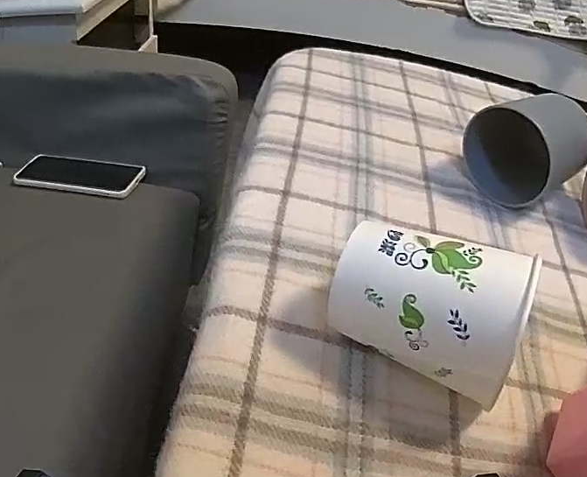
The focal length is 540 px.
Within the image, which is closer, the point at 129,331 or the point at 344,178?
the point at 344,178

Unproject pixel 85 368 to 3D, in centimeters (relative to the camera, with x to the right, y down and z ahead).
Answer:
(-18.7, 11.3, 44.7)

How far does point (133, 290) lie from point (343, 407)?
358 millimetres

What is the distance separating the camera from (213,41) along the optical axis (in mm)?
1475

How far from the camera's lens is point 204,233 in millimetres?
703

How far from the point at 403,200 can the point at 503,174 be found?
0.275 feet

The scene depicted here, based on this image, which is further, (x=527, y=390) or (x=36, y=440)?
(x=36, y=440)

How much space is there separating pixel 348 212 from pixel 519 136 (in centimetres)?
14.2

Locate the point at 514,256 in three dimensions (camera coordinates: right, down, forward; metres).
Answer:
(0.091, 0.005, 0.209)

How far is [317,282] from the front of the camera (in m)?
0.28

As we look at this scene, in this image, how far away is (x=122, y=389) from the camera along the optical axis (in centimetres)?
45.3

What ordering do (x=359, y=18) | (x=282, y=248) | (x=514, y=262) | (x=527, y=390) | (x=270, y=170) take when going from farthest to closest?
(x=359, y=18) → (x=270, y=170) → (x=282, y=248) → (x=527, y=390) → (x=514, y=262)

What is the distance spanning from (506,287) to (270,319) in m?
0.11

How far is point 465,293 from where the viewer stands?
0.20 metres

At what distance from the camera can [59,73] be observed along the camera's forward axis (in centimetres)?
60.6

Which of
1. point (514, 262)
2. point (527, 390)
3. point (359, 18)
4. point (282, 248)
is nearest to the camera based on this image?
point (514, 262)

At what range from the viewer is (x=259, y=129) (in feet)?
1.30

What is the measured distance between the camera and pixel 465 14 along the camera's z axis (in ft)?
3.98

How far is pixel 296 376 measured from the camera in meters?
0.23

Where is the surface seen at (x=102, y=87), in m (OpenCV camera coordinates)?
(-0.227, -0.192, 0.614)

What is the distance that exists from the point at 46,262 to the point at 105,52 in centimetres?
29.1

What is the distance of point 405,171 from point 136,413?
0.32 meters

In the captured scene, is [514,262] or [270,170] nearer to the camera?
[514,262]
